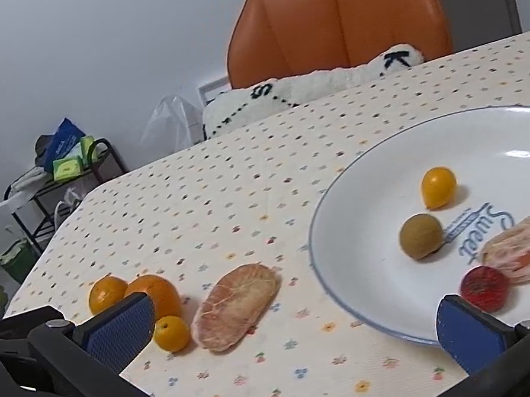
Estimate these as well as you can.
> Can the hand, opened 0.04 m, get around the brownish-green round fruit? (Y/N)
Y
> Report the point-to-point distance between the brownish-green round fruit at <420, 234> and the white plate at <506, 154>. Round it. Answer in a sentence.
A straight line from the brownish-green round fruit at <420, 234> to the white plate at <506, 154> would be 0.10 m long.
